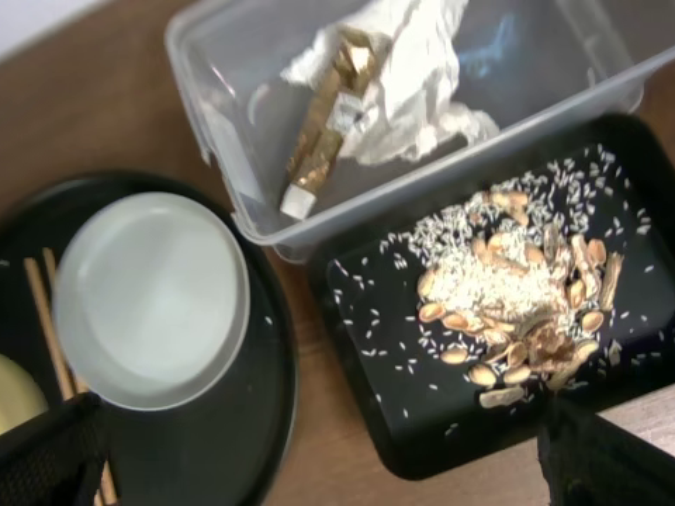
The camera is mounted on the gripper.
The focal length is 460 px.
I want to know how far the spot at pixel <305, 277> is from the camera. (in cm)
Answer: The depth is 39.2 centimeters.
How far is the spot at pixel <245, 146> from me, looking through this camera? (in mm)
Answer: Approximately 404 millimeters.
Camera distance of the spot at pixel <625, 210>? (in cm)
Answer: The spot at pixel <625, 210> sits about 35.9 centimeters away.
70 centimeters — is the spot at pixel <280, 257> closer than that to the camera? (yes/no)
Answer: yes
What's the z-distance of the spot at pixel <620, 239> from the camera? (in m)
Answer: Roughly 0.357 meters.
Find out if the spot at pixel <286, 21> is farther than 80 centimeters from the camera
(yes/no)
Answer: no
